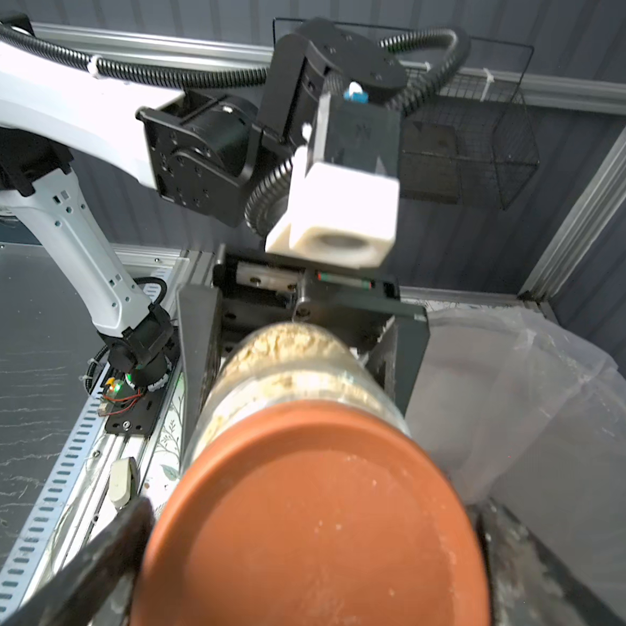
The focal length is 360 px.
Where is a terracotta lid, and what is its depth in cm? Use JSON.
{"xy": [312, 538], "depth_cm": 7.3}
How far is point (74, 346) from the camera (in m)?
0.639
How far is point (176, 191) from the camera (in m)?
0.243
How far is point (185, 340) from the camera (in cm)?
16.6
